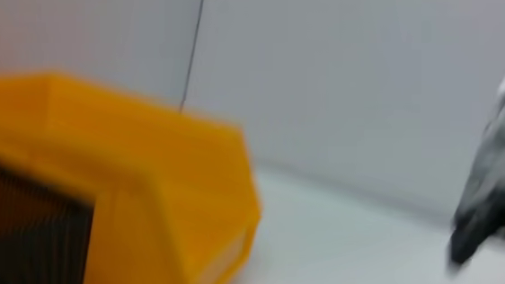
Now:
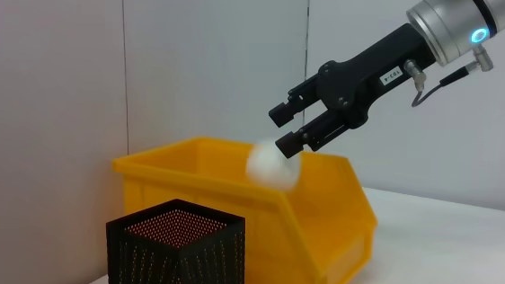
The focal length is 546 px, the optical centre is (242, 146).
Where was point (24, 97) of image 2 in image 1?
out of view
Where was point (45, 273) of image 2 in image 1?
out of view
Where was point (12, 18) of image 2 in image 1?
out of view
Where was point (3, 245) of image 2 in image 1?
out of view
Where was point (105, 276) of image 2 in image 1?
out of view
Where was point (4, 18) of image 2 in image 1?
out of view
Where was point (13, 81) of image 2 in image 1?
out of view
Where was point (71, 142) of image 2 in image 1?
out of view
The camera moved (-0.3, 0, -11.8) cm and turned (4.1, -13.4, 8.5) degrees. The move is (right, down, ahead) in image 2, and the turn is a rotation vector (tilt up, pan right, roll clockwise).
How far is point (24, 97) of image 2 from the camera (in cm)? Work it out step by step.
In image 1: out of view, so can't triangulate
Depth by eye: about 46.0 cm
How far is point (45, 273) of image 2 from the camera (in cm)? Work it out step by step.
In image 1: out of view, so can't triangulate
Depth by eye: about 50.1 cm
